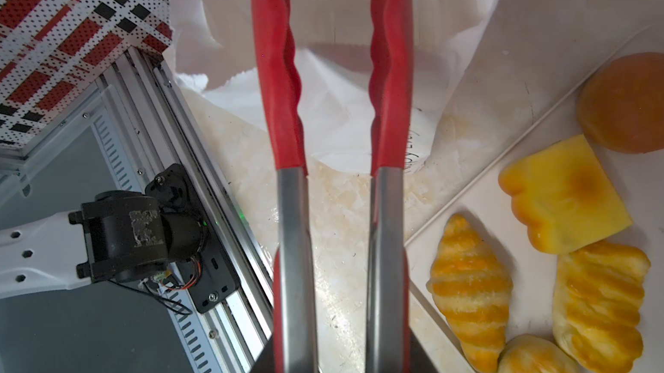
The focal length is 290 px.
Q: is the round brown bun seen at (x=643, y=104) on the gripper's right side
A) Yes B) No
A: A
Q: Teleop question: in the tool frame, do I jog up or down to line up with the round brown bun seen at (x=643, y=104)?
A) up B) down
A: A
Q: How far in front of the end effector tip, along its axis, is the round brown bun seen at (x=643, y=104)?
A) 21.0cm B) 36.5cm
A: A
